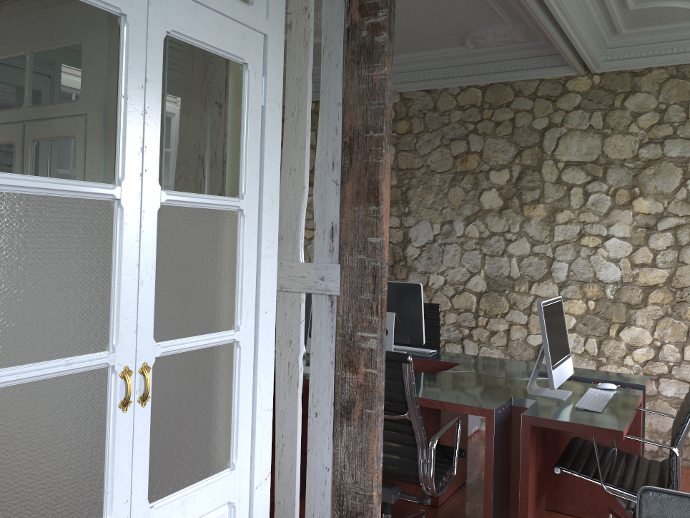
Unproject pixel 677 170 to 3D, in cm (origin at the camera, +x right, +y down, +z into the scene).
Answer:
(232, -62, 440)

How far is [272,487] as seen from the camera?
3.82 m

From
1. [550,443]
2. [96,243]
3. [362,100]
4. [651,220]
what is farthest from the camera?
[651,220]

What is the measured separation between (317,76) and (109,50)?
4.29 meters

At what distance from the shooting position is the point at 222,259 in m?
2.02

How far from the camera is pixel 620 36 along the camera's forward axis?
4.44 meters

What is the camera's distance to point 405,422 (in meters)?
2.76

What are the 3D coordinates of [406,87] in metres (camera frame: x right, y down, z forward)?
(0.53, -1.47, 5.37)

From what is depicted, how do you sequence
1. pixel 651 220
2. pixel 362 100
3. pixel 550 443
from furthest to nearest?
pixel 651 220
pixel 550 443
pixel 362 100

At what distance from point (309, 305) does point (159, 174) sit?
248cm

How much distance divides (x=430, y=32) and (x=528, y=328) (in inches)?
92.5

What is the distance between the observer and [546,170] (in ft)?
15.9

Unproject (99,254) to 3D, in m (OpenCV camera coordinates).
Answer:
(-0.63, -0.01, 1.61)

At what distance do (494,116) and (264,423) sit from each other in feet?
11.8

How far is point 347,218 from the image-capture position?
241 centimetres

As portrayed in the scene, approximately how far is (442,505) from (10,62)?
10.5 ft

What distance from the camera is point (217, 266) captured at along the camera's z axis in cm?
200

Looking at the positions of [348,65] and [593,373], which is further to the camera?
[593,373]

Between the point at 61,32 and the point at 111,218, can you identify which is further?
the point at 111,218

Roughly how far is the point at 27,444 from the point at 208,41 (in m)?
1.20

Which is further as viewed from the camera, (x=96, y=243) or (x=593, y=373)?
(x=593, y=373)

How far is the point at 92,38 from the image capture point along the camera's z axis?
1556 mm

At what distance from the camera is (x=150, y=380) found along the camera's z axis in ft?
5.78
